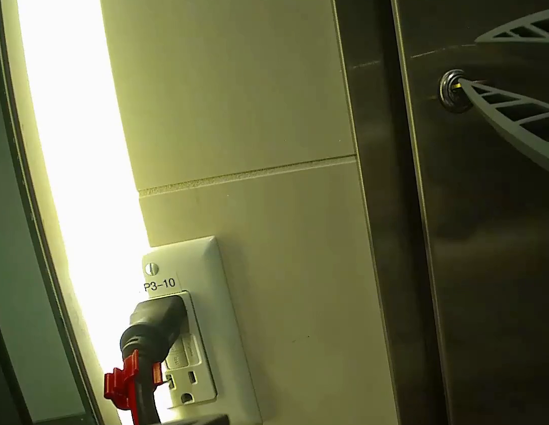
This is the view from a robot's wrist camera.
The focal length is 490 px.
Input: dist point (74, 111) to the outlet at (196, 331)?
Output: Approximately 5.3 inches.
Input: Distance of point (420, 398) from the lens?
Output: It's 11.3 inches away.
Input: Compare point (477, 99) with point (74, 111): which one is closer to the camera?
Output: Point (477, 99).
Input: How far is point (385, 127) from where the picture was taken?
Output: About 10.9 inches.
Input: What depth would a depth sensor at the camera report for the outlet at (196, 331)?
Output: The camera is 11.1 inches from the outlet at (196, 331).
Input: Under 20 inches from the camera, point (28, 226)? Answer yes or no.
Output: Yes.
